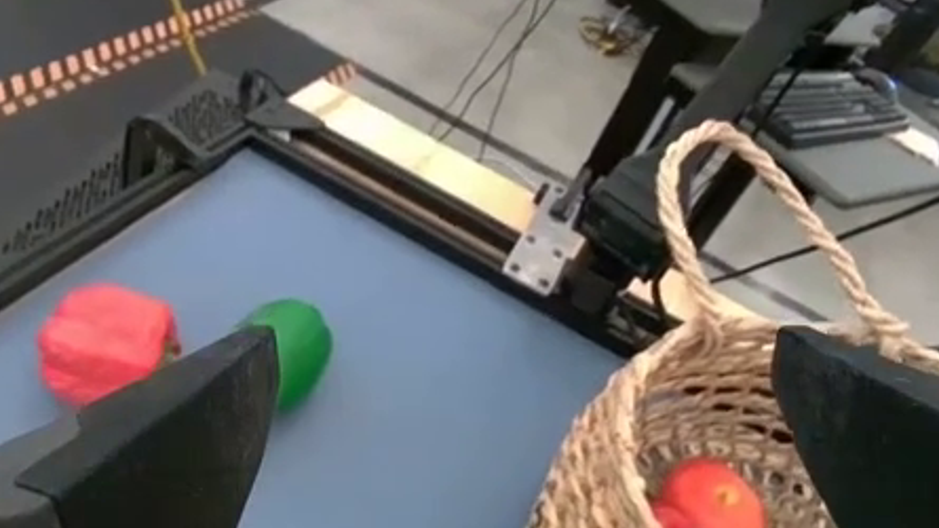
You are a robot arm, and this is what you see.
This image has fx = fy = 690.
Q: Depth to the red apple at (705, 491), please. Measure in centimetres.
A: 45.6 cm
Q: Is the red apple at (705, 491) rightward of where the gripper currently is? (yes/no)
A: Yes
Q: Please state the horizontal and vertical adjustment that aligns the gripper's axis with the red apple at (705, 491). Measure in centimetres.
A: Right: 15.3 cm, down: 25.6 cm
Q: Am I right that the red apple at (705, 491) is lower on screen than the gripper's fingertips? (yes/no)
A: Yes
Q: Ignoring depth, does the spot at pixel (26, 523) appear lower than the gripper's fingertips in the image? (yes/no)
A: Yes
